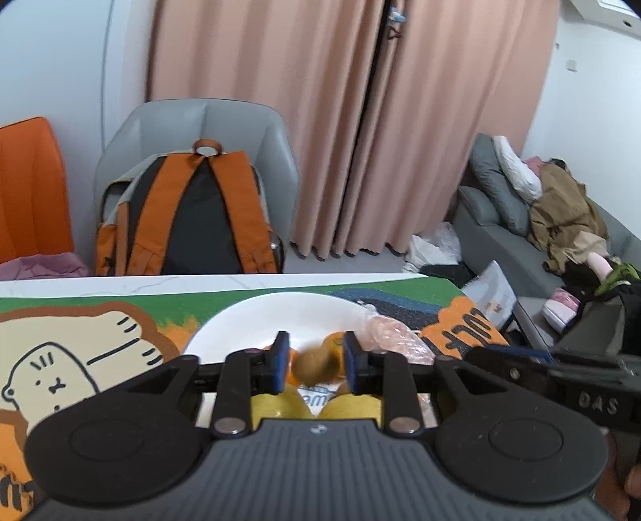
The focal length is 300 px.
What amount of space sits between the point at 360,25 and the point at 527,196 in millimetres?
1423

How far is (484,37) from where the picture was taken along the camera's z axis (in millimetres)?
1129

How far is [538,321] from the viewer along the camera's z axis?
86.9cm

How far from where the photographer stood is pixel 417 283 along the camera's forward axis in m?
0.408

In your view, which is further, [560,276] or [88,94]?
[560,276]

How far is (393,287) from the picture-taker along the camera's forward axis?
39.0 cm

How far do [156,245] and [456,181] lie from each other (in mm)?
1860

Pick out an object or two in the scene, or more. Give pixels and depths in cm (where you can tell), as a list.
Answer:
- cat-print mat (60, 361)
- white plate (257, 317): 25.8 cm
- orange-and-black backpack (192, 217): 50.8 cm
- brown kiwi (317, 365)
- sofa (505, 253): 144.8 cm

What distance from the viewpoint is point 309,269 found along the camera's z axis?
64.48 inches

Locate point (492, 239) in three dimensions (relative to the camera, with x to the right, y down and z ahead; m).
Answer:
(1.035, -0.161, 1.538)

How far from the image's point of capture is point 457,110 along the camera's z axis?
4.655 feet

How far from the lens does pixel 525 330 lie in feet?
2.928

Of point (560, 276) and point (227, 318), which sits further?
point (560, 276)

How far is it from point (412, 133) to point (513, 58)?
103.7cm

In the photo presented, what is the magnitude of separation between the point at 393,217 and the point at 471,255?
56.5cm

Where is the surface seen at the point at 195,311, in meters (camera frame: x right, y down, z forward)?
(-0.126, 0.046, 0.290)

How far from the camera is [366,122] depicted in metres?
1.320

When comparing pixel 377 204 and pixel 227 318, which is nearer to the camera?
pixel 227 318
